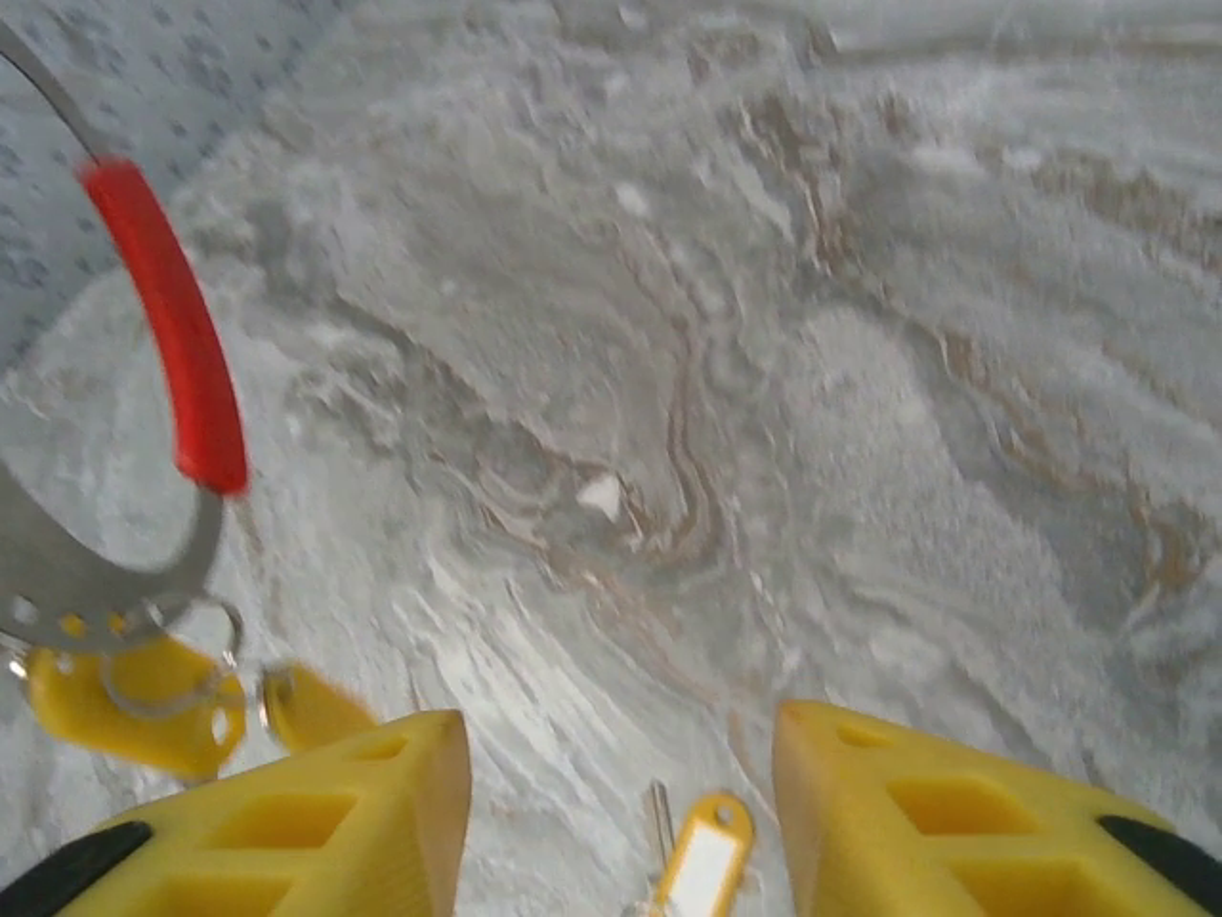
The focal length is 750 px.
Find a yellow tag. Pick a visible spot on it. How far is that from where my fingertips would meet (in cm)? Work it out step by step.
Where the fingertips would meet: at (621, 741), depth ≈ 9.3 cm
Yellow tag: at (701, 877), depth ≈ 23.1 cm
Ahead = object depth - fingertip depth = 23.1 - 9.3 = 13.8 cm
Right of the fingertips ≈ 2.6 cm
Down from the fingertips ≈ 9.5 cm
Total distance = √(ahead² + right² + down²) = √(13.8² + 2.6² + 9.5²) = 17.0 cm
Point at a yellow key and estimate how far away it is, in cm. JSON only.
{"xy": [188, 744], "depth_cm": 13.7}
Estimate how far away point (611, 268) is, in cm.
38.3
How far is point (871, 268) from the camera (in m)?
0.324
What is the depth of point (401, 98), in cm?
55.7
